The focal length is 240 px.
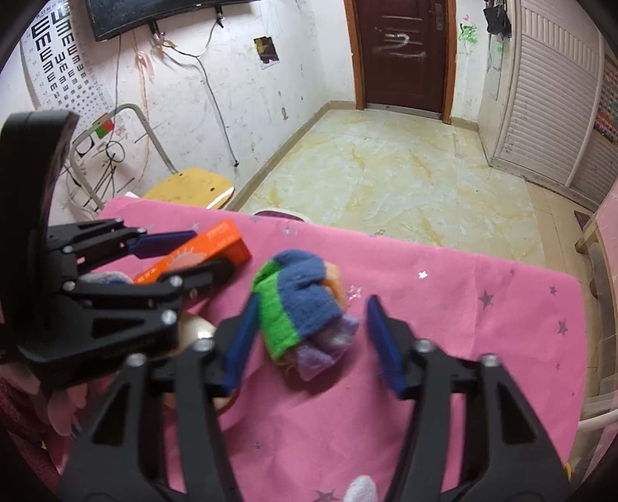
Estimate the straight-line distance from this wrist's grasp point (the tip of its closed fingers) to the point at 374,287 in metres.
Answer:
0.037

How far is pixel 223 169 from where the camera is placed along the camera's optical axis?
3.729 feet

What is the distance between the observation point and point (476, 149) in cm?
141.2

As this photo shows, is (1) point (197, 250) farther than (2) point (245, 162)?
No

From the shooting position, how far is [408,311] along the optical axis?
0.123 meters

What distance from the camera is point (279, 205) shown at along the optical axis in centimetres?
131.3

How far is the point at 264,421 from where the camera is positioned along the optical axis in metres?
0.097

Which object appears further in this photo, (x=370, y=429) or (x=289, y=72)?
(x=289, y=72)

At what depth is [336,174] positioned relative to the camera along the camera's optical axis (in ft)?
4.601

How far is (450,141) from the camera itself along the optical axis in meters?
1.504

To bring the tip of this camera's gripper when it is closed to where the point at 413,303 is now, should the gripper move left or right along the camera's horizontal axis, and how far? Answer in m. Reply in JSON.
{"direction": "right", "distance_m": 0.056}

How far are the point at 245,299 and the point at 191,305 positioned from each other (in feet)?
0.120

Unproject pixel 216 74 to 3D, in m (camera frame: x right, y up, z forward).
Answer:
(-0.466, 0.819, 0.867)

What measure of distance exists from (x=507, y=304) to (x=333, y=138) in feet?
5.828

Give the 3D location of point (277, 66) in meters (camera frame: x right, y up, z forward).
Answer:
(-0.233, 1.169, 1.243)

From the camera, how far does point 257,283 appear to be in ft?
0.388

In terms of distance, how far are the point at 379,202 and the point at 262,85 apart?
38.95 inches

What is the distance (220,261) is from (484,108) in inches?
83.72

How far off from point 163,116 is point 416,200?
4.194 feet

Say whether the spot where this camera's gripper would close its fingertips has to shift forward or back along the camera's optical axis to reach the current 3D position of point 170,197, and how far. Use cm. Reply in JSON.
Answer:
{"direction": "forward", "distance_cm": 45.7}

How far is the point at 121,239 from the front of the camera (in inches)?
4.96

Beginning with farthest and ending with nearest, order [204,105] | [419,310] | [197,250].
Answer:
[204,105]
[197,250]
[419,310]

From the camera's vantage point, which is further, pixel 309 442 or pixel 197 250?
pixel 197 250

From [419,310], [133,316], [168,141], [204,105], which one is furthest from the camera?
[204,105]

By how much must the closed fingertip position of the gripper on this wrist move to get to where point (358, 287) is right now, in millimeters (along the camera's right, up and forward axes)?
(25, 11, 8)

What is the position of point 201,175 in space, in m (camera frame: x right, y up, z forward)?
(-0.323, 0.195, 0.615)

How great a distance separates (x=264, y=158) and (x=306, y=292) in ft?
4.835
